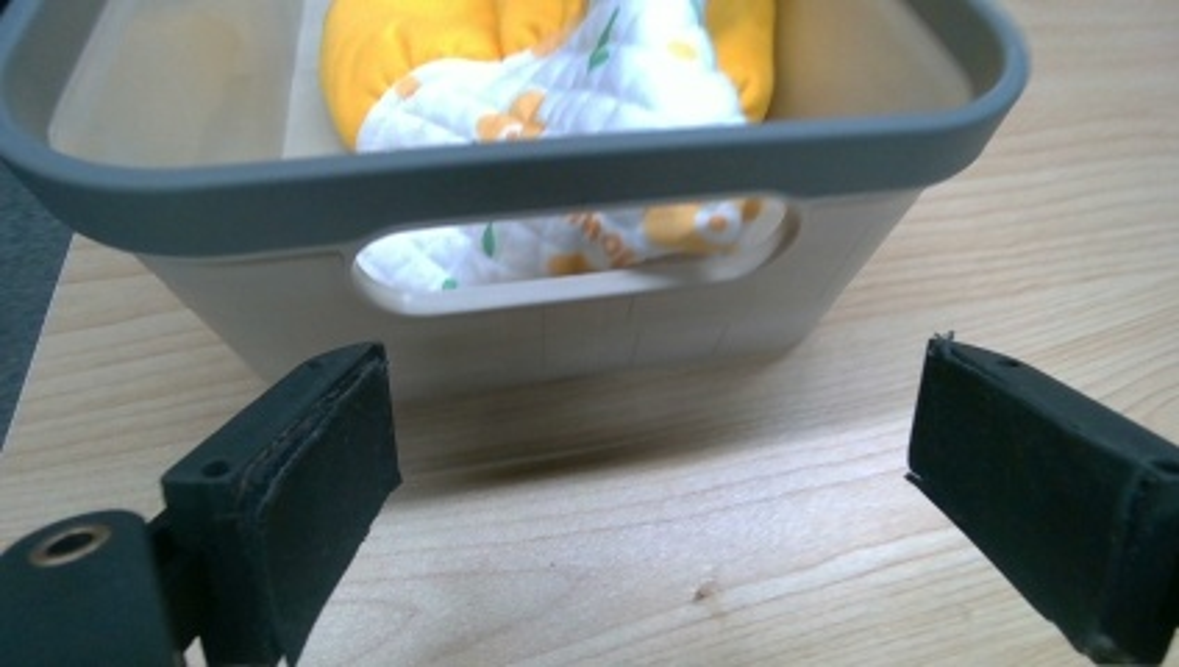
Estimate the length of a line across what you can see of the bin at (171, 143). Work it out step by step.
True span ≈ 15.7 cm
Edge pixels: (40, 198), (913, 198)
Span in the image = 913 - 40 = 873 px
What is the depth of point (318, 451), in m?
0.073
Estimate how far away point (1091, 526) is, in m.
0.065
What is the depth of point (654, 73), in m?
0.127
